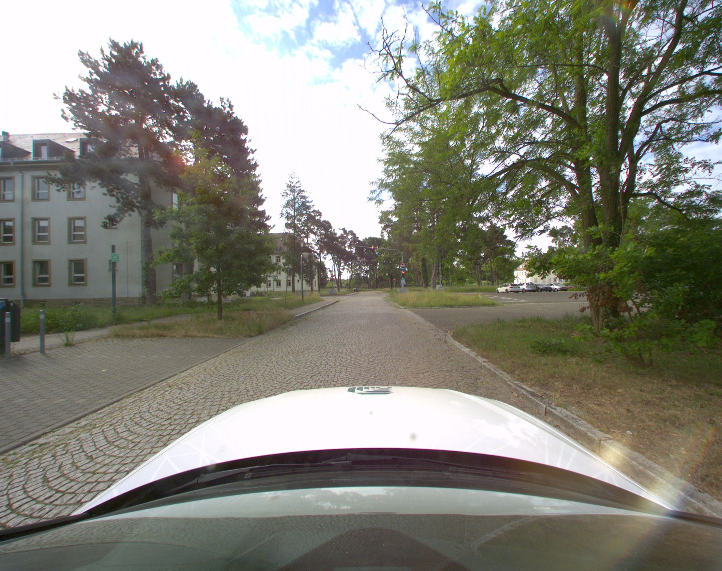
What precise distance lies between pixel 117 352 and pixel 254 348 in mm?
3628

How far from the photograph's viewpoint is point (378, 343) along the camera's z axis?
7.28 m

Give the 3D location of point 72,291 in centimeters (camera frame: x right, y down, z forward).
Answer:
(-2412, 64, 2219)

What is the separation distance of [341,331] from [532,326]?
589 centimetres

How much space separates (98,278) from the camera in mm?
22133

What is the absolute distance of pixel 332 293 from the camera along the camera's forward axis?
54974mm

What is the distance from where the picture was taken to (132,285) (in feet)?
72.5

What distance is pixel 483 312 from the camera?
45.6ft

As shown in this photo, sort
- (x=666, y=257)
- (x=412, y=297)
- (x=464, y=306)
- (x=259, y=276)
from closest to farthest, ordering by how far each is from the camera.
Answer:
(x=666, y=257) < (x=259, y=276) < (x=464, y=306) < (x=412, y=297)

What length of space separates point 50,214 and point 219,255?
919 inches

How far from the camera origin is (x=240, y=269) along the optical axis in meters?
11.1

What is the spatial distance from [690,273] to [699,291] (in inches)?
41.3

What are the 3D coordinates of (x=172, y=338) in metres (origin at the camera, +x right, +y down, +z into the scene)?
(-6.54, 1.81, 9.12)

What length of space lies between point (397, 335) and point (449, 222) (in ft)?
12.1

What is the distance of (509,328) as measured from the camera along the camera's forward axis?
759 cm

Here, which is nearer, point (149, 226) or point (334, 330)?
point (334, 330)

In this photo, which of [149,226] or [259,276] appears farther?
[149,226]

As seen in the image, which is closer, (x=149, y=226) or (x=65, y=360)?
(x=65, y=360)

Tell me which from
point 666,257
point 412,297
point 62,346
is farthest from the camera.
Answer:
point 412,297

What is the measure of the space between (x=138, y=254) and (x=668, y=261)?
30032 millimetres

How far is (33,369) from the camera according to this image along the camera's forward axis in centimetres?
568

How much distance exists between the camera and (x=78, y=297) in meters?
22.1

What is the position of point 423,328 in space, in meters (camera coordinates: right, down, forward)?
(2.09, 1.62, 9.86)
